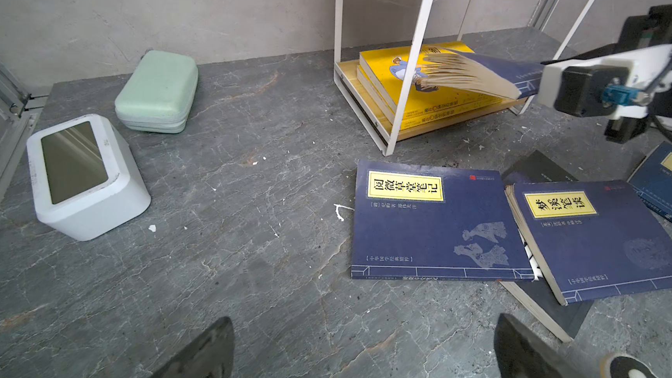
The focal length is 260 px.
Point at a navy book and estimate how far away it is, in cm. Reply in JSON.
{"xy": [434, 226], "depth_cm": 30.4}
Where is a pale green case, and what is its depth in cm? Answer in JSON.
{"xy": [154, 100], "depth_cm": 34.8}
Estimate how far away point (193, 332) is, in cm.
23.4
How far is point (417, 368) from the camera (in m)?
0.233
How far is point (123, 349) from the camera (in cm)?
22.2
